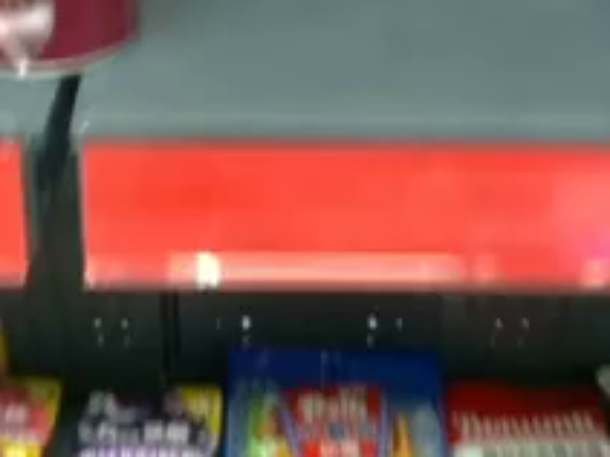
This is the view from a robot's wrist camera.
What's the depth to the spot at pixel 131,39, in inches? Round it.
Close to 13 inches.
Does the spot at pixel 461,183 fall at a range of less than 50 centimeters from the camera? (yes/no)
yes
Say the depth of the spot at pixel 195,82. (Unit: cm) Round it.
Close to 32 centimeters.
